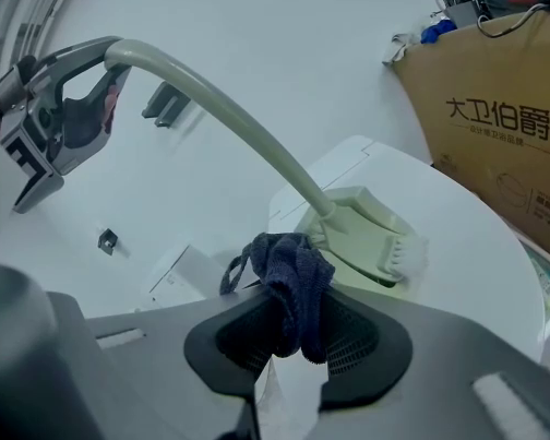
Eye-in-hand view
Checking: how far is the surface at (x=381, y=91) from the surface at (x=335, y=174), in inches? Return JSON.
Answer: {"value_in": 18.2}
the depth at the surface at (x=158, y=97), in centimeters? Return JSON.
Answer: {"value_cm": 47.2}
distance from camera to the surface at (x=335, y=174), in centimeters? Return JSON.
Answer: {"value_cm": 41.5}
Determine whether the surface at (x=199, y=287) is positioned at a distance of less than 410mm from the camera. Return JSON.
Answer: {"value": false}
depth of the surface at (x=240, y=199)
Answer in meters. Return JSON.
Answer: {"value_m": 0.780}
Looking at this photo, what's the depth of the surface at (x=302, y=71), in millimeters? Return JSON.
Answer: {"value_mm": 458}
